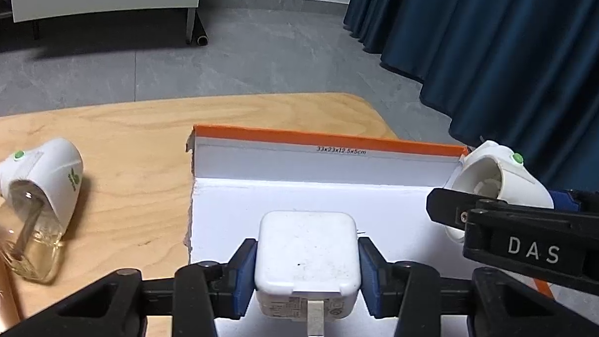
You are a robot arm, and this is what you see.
the white square charger width, estimated: 1.4 in
depth reading for the orange-rimmed box: 10.5 in
nearer the camera, the wooden table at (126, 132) or the white square charger: the white square charger
real distance the orange-rimmed box at (329, 142) to the white square charger at (307, 258): 5.9 in
